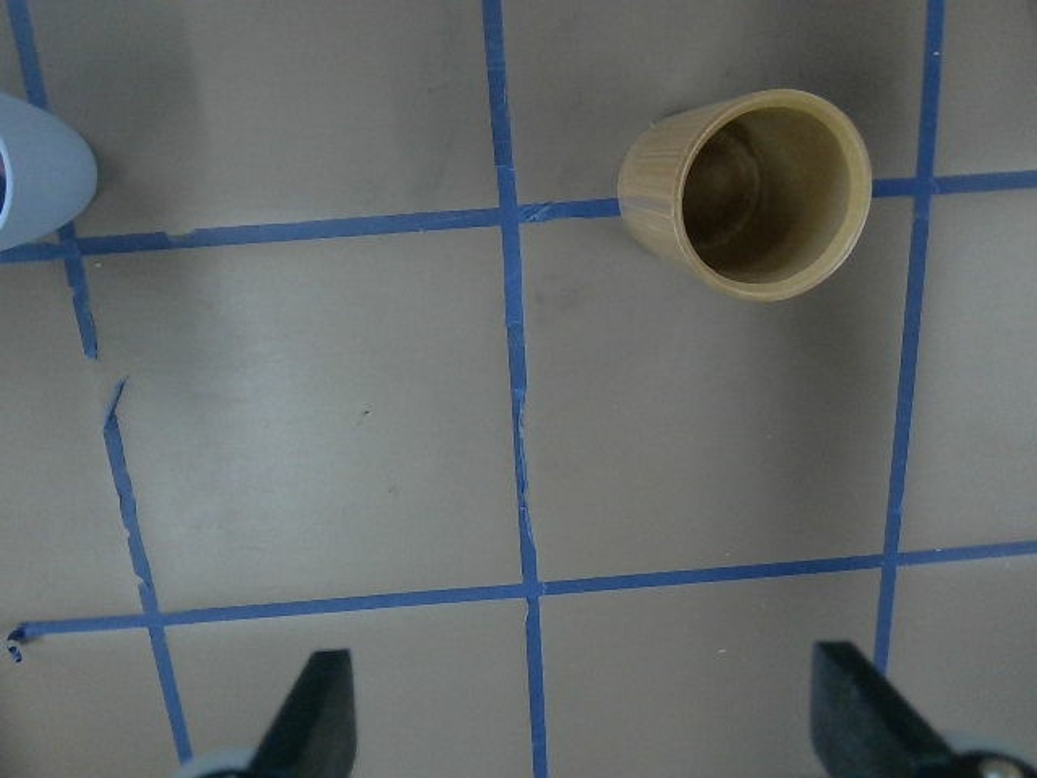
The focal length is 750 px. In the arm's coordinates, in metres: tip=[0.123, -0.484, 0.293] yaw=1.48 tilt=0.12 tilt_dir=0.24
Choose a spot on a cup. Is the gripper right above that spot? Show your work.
Cup: at (747, 190)
Spot straight below the gripper: (522, 375)
Error right in the image: about 0.123 m
Error up in the image: about 0.104 m
Image right, in the arm's axes = (cos(yaw), sin(yaw)) = (cos(1.48), sin(1.48)) = (0.091, 0.996)
Image up, in the arm's axes = (-sin(yaw), cos(yaw)) = (-0.996, 0.091)
Move = error right * image right + error up * image up = 0.123 * (0.091, 0.996) + 0.104 * (-0.996, 0.091) = (-0.092, 0.132) m
New position = tip + move = (0.123, -0.484) + (-0.092, 0.132) = (0.031, -0.352) m
Distance to move = sqrt((-0.092)^2 + 0.132^2) = 0.161 m
Lined up (within 0.02 m)? 0.161 >= 0.02, so no
